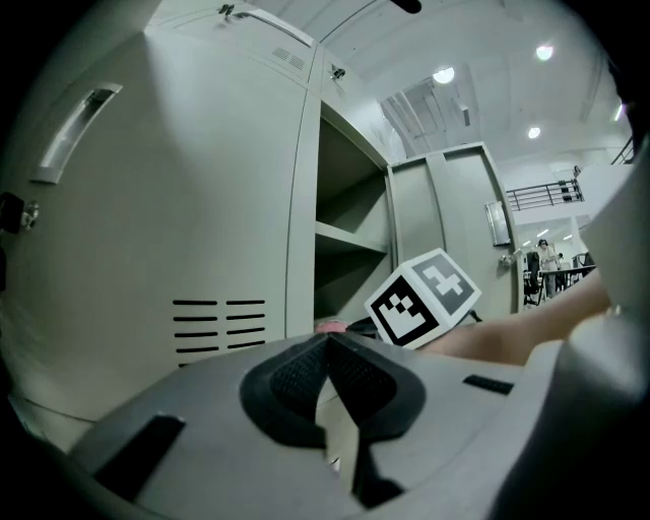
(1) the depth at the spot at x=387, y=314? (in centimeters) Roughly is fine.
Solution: 14 centimeters or so.
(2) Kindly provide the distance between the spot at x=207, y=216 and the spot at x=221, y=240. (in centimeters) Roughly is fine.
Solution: About 2 centimeters.
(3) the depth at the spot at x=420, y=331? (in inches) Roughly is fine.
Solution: About 4 inches from the camera.
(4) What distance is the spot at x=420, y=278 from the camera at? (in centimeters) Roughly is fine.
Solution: The depth is 12 centimeters.
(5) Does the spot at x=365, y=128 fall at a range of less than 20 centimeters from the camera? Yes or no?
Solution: No.
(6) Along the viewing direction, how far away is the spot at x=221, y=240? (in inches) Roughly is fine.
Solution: Close to 4 inches.
